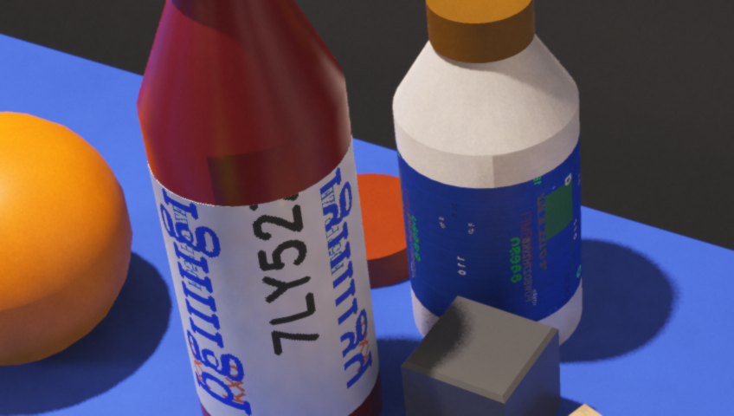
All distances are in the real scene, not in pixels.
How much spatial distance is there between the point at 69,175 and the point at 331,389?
10.4 centimetres

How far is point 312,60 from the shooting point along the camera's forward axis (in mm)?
427

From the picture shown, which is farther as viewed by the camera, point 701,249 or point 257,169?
point 701,249

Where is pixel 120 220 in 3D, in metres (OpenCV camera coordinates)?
(-0.076, 0.004, 0.521)

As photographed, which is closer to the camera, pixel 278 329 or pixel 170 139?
pixel 170 139

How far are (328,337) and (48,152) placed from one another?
10.9 cm

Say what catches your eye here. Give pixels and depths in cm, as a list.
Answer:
- block (483,366): 47.3 cm

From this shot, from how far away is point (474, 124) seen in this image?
1.539 ft

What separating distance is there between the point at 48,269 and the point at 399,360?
112mm

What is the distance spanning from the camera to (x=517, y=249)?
492mm

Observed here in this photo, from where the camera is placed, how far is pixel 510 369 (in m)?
0.471

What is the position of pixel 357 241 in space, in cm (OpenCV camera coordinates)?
(-0.3, 0.9, 46.3)

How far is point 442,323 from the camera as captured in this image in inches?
19.22

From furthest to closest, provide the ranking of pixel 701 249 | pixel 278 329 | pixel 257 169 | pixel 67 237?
pixel 701 249, pixel 67 237, pixel 278 329, pixel 257 169

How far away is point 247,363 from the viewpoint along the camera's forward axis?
1.531 feet

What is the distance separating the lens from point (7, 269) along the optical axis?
1.617 ft

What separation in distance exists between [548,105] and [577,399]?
0.093 m

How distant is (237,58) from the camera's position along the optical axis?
41.5cm
